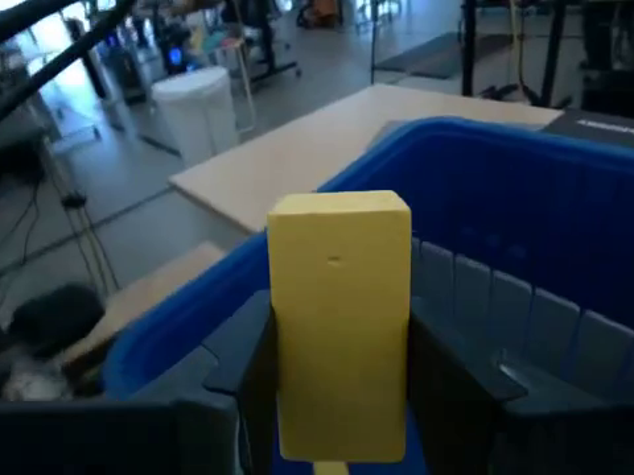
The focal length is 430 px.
- pixel 175,383 range from camera: 0.06 m.
- pixel 456,185 depth estimate: 0.51 m.
- pixel 503,329 depth (from camera): 0.36 m.
- sensor-to-pixel 395,23 distance: 4.84 m.
- pixel 473,143-pixel 276,100 closer to camera: Pixel 473,143.
- sensor-to-pixel 628,144 distance: 0.74 m.
